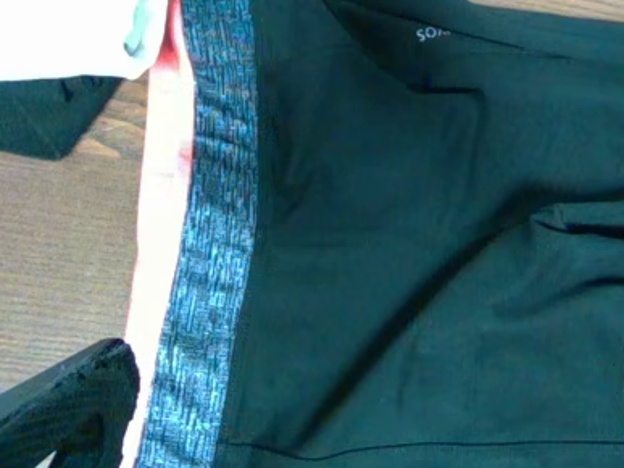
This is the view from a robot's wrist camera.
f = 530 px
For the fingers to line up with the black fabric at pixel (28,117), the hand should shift 0.19 m to the left.
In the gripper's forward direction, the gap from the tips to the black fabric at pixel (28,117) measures 0.19 m.
